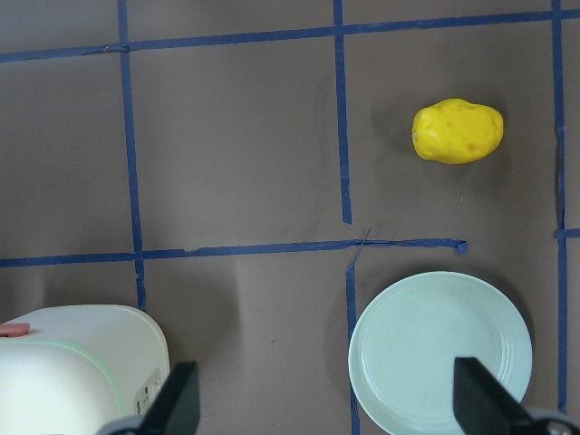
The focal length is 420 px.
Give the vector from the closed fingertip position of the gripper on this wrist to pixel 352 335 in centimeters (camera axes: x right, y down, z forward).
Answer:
(5.3, 7.5, 30.6)

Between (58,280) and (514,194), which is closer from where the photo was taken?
(514,194)

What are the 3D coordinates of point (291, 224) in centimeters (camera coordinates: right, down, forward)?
(-0.5, 1.1, 48.4)

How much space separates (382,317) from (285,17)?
355 millimetres

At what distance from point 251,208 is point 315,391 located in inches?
9.04

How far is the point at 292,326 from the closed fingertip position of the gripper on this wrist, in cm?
34.0

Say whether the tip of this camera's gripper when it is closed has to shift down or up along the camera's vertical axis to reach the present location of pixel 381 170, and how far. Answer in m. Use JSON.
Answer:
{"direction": "up", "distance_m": 0.110}

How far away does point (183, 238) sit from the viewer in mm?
491

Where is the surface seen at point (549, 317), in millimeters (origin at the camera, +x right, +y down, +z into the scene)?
(291, 118, 477)

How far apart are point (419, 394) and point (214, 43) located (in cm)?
46.5

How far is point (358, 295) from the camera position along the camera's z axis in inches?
19.14

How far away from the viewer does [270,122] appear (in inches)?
18.80

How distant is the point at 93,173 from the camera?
1.612ft

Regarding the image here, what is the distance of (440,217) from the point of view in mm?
475

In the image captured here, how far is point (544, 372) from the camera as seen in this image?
482mm

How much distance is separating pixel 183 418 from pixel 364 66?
42.5cm

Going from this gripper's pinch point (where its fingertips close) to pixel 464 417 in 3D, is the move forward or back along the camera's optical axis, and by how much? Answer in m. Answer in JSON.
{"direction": "back", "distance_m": 0.021}

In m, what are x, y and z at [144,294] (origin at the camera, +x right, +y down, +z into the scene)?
(-0.179, 0.094, 0.498)

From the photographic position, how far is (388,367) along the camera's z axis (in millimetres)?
480

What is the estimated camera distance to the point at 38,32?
0.482 metres

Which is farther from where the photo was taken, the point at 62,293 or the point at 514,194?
the point at 62,293

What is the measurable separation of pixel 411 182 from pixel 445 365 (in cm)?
21.3

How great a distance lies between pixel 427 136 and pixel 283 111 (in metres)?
0.161

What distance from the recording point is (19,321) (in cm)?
41.9
